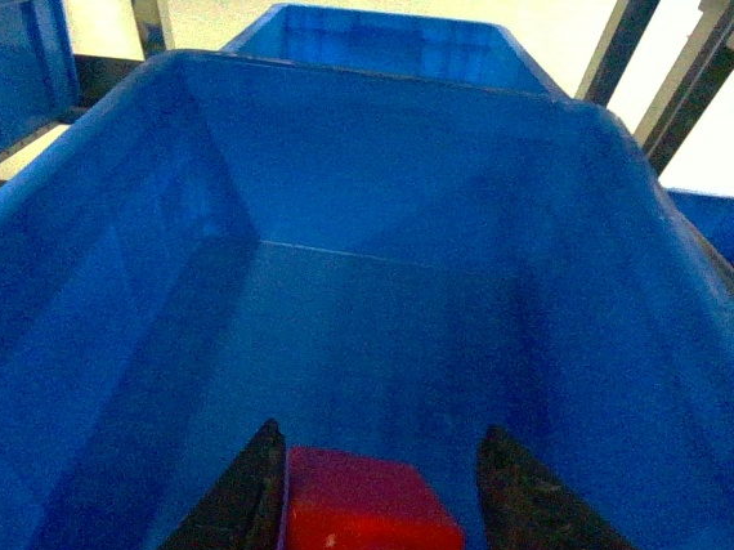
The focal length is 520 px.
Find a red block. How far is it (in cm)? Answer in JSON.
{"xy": [368, 533], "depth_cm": 8.2}
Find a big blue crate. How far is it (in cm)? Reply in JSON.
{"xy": [104, 258], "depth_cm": 29.7}
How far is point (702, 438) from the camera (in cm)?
20.1
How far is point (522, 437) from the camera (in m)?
0.349
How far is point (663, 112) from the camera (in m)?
0.698
